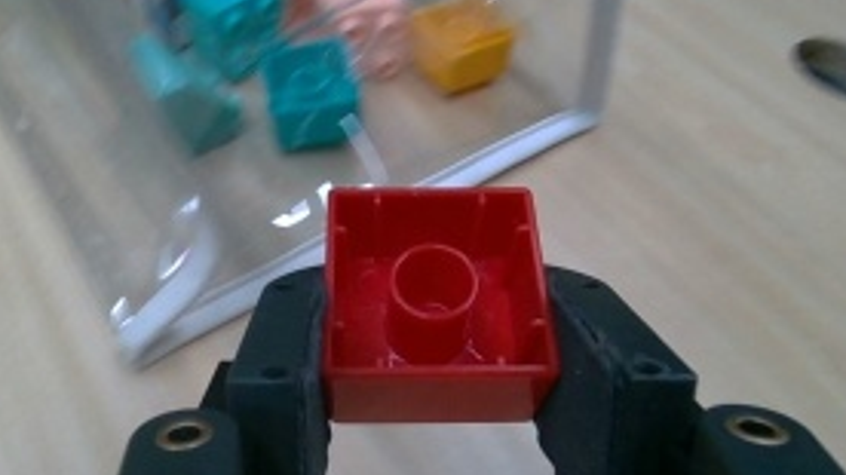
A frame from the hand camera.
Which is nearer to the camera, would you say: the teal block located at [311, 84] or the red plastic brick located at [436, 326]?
The red plastic brick is nearer the lens.

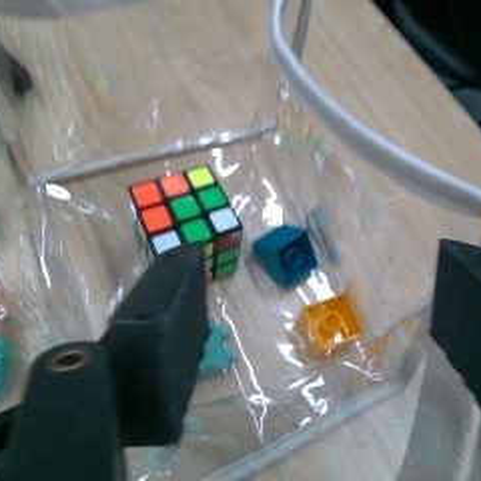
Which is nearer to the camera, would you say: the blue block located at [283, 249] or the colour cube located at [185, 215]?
The colour cube is nearer the lens.

